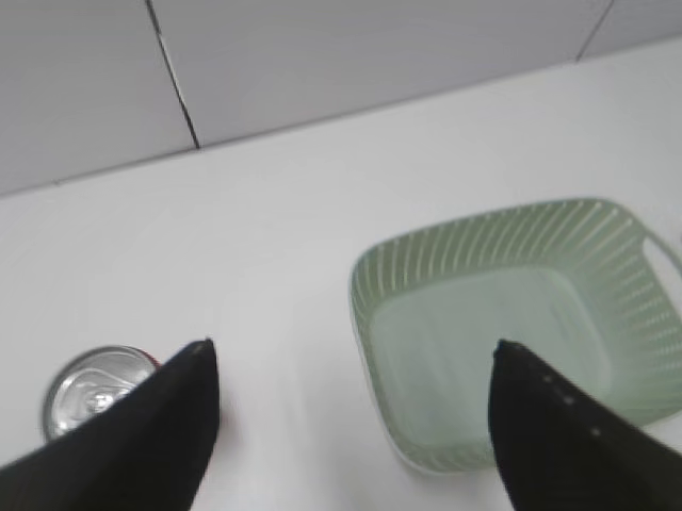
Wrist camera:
Question: how far to the basket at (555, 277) from the fingertips
Answer: about 38.3 centimetres

